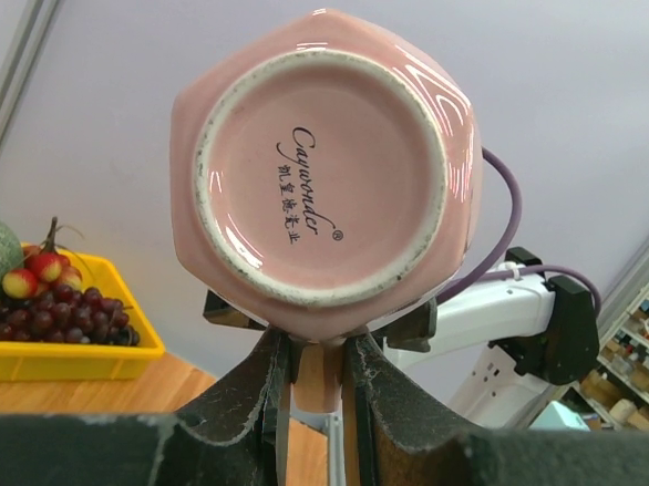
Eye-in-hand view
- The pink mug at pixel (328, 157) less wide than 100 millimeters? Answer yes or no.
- yes
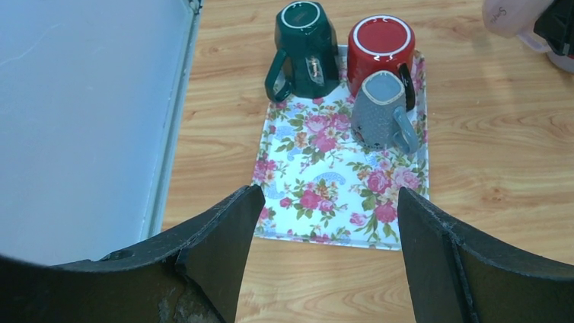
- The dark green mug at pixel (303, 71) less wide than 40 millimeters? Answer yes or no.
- no
